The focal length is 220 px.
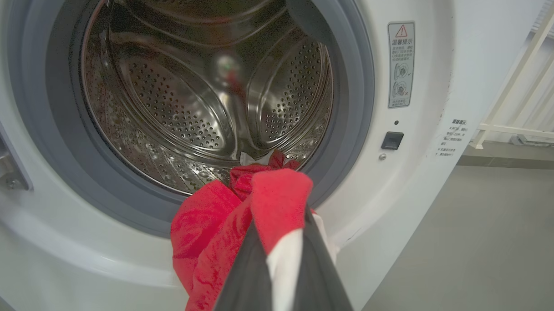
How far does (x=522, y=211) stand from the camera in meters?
0.972

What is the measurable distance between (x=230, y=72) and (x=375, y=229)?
1.522ft

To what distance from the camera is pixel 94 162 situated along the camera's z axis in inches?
9.81

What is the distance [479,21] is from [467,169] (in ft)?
4.759

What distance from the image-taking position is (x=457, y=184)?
3.729ft

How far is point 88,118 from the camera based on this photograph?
0.260m

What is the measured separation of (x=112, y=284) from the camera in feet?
0.949

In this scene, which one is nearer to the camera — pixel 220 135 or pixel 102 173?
pixel 102 173

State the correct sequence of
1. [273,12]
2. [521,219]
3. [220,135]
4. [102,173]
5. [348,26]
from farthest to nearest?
[521,219], [220,135], [273,12], [102,173], [348,26]

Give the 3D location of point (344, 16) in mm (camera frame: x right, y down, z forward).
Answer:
(57, -117, 189)

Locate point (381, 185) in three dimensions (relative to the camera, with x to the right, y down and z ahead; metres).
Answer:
(0.142, 0.042, 0.293)

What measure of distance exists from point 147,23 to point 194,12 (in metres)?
0.101

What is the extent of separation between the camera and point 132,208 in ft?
0.848

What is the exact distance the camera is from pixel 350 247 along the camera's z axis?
0.327 metres

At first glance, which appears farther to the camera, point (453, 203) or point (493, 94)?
point (453, 203)

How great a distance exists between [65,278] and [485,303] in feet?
3.162

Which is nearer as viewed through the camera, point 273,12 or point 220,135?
point 273,12

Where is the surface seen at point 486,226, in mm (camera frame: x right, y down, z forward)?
(886, 297, 858)

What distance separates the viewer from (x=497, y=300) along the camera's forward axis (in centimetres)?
57.0

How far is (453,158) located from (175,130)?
595mm

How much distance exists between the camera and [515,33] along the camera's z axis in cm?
19.8

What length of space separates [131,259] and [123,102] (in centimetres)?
37.8

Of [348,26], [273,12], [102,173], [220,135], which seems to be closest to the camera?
[348,26]
